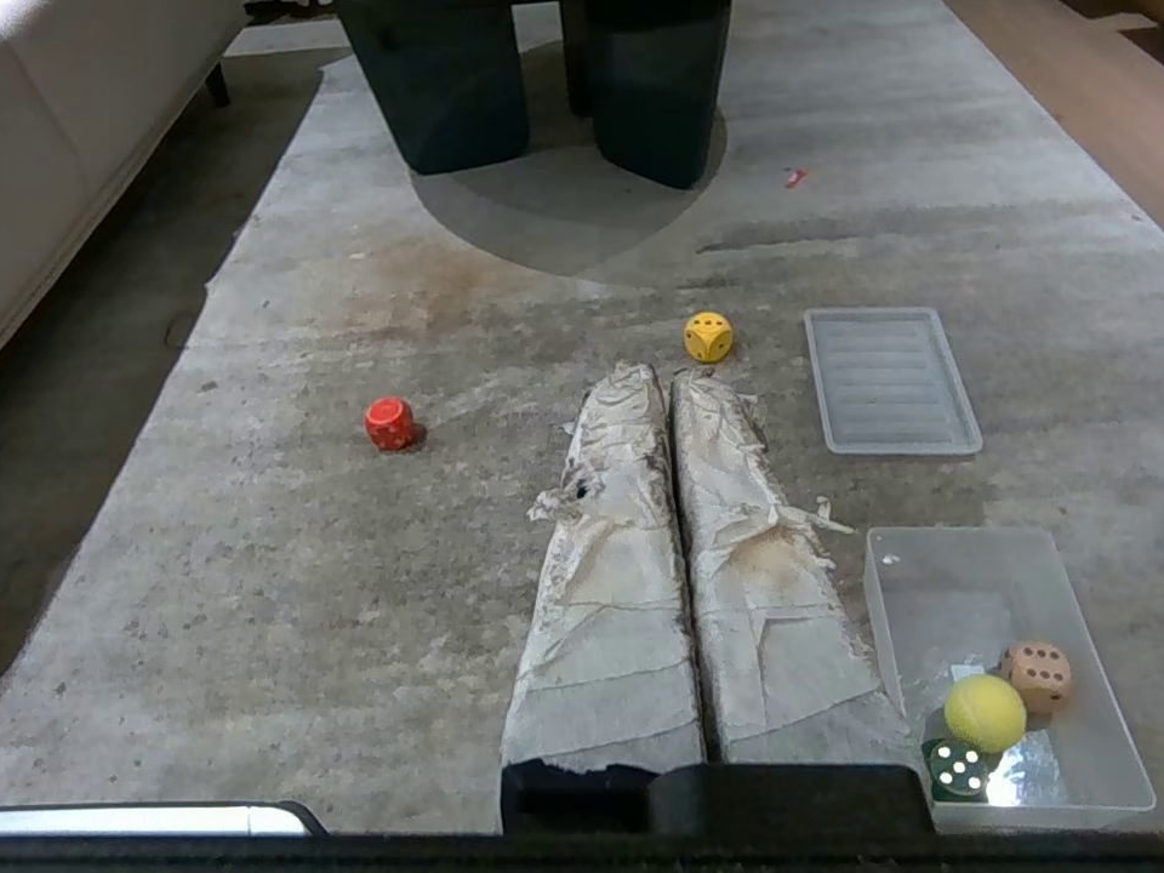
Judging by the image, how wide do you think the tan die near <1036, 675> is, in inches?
2.2 in
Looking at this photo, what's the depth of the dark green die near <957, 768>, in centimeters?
65.5 cm
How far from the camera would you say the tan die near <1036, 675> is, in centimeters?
70.3 cm
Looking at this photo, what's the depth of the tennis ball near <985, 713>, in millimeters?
682 mm
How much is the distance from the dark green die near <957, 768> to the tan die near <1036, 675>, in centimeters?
12.2 cm
